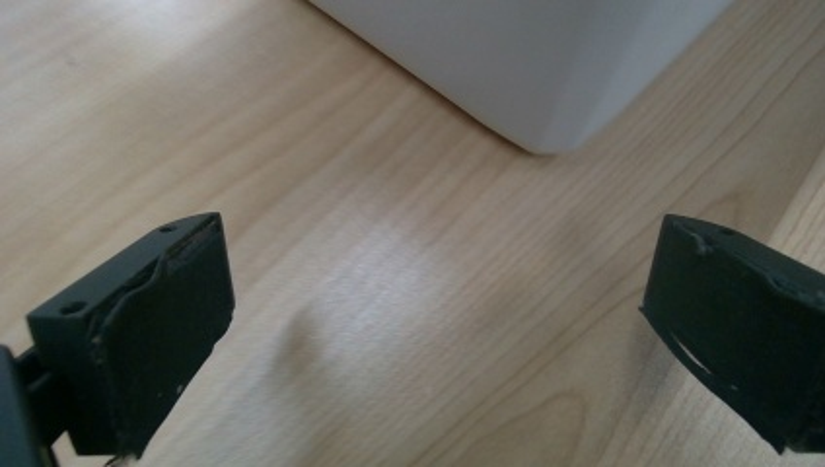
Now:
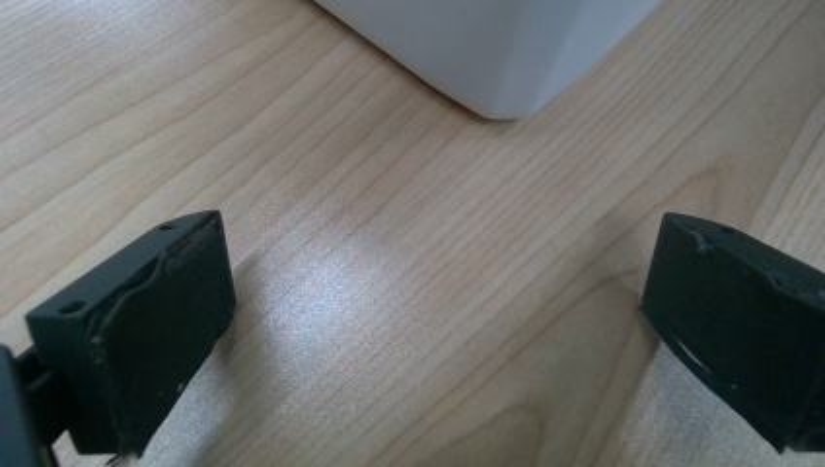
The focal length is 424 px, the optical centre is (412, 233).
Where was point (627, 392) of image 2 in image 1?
[656, 384]
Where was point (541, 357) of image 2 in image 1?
[583, 353]
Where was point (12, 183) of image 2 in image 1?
[155, 210]
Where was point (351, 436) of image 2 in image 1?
[428, 414]
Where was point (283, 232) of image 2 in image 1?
[366, 249]
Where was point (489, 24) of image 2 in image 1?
[539, 83]
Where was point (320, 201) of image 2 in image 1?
[395, 223]
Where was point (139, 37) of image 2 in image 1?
[242, 88]
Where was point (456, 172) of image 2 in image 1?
[507, 198]
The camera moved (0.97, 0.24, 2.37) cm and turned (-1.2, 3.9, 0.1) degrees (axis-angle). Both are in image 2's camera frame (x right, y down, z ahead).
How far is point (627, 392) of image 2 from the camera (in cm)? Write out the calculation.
In image 1: (656, 384)
Lens distortion: small
Corrected for the turn = (656, 384) rotated by (1.2, -3.9, -0.1) degrees = (618, 369)
Disparity in y = 369 − 392 = -23 px
Pixels from centre = 369 − 233 = 136 px
Depth = (focal length × move down − pixels from centre × move ahead) / disparity = (424 × 0.24 − 136 × 2.37) / (-23) = (101.76 − 322.32) / (-23) = -220.56 / (-23) = 9.6 cm
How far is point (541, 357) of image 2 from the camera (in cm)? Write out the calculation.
In image 1: (583, 353)
Lens distortion: small
Corrected for the turn = (583, 353) rotated by (1.2, -3.9, -0.1) degrees = (550, 340)
Disparity in y = 340 − 357 = -17 px
Pixels from centre = 340 − 233 = 107 px
Depth = (focal length × move down − pixels from centre × move ahead) / disparity = (424 × 0.24 − 107 × 2.37) / (-17) = (101.76 − 253.59) / (-17) = -151.83 / (-17) = 8.9 cm
